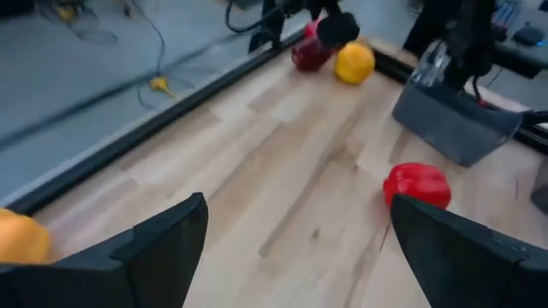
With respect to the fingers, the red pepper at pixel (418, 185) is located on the right.
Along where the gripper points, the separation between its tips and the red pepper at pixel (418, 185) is 240 mm.
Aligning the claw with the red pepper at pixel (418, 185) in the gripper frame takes 180 mm right and 107 mm down.
